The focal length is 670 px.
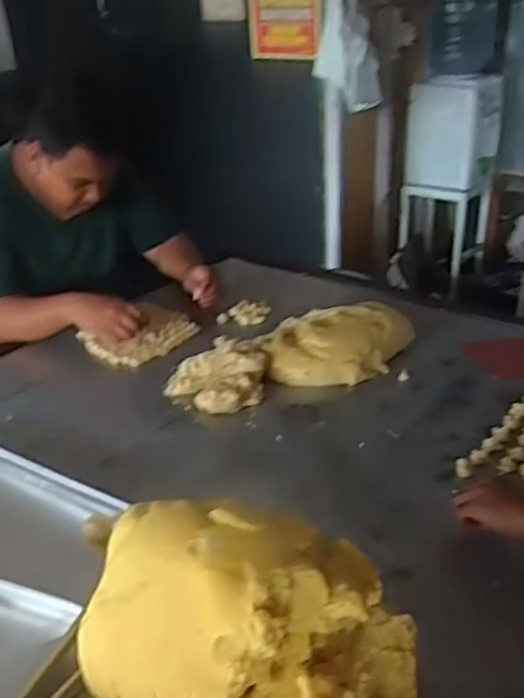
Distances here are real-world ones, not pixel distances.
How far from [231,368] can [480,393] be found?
420mm

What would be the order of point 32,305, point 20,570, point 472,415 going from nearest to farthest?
point 20,570
point 472,415
point 32,305

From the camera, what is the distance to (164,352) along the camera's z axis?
50.84 inches

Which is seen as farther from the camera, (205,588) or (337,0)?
(337,0)

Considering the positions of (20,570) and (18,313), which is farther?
(18,313)

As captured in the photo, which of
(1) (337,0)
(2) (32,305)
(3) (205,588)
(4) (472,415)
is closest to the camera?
(3) (205,588)

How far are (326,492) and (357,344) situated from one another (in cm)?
33.8

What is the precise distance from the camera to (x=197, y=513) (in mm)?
593

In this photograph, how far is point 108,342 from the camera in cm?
132.2

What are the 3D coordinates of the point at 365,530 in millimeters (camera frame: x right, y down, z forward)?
(136, 239, 866)

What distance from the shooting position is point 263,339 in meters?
1.270

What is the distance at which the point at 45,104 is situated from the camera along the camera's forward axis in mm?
1352

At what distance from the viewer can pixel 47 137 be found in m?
1.366

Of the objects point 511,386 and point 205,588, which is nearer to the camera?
point 205,588

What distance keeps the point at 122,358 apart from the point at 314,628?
2.775ft

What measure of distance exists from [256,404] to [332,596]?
0.584 metres

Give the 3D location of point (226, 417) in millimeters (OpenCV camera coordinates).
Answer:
(-59, 115, 1116)

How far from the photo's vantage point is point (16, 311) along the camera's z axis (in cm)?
133.4

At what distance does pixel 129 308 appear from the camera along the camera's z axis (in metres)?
1.293

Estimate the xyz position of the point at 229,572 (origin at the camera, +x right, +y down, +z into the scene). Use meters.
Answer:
(-0.026, 0.176, 0.521)

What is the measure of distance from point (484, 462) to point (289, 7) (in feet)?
7.154

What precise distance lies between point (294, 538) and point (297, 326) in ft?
2.253

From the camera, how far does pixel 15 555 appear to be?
945mm
